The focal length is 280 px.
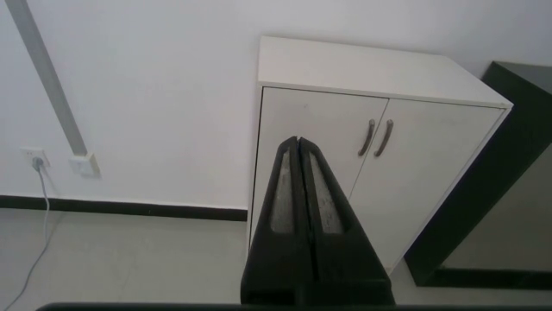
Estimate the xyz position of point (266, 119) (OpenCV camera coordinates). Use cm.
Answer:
(-1.5, -7.7, 54.9)

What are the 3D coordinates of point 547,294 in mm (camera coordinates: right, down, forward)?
(1085, 533, 1109)

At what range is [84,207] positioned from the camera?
3.660 ft

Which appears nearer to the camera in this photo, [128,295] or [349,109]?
[349,109]

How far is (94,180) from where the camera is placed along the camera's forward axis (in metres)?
1.043

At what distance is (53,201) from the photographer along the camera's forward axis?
1.098 m

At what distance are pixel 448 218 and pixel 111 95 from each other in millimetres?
1119

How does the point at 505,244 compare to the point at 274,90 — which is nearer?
the point at 274,90

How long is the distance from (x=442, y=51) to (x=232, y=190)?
2.690ft

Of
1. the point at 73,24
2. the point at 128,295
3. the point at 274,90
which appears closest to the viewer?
the point at 274,90

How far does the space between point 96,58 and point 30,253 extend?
29.98 inches

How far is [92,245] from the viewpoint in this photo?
1.043 m

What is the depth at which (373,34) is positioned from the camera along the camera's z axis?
0.739 meters

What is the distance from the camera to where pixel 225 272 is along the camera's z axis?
102.6 centimetres

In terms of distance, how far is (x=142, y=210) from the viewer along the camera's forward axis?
44.43 inches

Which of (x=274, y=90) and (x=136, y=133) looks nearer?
(x=274, y=90)

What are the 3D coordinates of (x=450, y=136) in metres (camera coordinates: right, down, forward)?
(0.388, -0.049, 0.612)

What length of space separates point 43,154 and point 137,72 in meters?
0.496

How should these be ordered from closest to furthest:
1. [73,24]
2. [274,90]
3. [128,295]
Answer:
[274,90], [73,24], [128,295]

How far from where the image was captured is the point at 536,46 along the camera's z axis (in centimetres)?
76.8

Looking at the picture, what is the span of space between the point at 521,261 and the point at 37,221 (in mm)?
1792

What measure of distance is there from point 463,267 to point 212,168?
0.953m

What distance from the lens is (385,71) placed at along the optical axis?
62.1 cm
